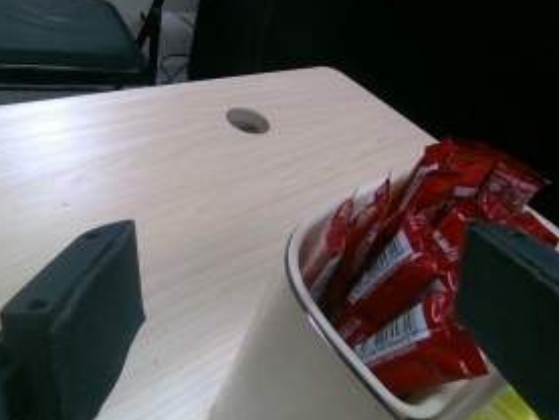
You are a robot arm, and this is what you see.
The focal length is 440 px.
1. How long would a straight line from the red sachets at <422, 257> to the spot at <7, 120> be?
around 35.1 centimetres
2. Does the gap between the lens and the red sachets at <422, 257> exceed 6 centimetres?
yes
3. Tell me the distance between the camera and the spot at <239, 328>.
around 28.3 centimetres
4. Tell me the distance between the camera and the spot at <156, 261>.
around 29.9 centimetres
